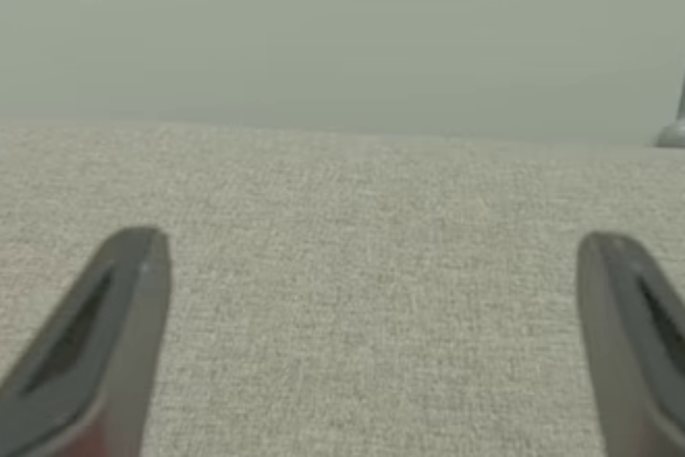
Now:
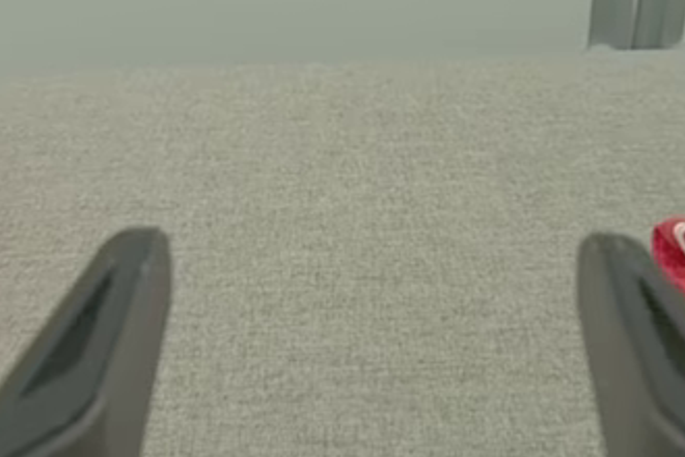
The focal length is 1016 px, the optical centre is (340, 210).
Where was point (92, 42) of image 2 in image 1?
[128, 68]
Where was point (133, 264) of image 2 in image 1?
on the gripper
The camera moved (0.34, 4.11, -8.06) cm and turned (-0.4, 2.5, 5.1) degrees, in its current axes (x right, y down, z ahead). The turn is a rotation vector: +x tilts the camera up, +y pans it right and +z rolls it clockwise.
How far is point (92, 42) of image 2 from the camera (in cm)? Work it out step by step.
In image 1: (128, 68)
Lens distortion: small
Corrected for the turn = (128, 68) rotated by (0.4, -2.5, -5.1) degrees = (69, 81)
Disparity in y = 81 − 42 = 39 px
Pixels from centre = 81 − 210 = -129 px
Depth = (focal length × move down − pixels from centre × move ahead) / disparity = (1016 × 4.11 − (-129) × (-8.06)) / 39 = (4175.76 − 1039.74) / 39 = 3136.02 / 39 = 80.4 cm
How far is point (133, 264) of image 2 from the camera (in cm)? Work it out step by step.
In image 1: it moves with the camera, so can't triangulate
Depth by eye ≈ 9.8 cm
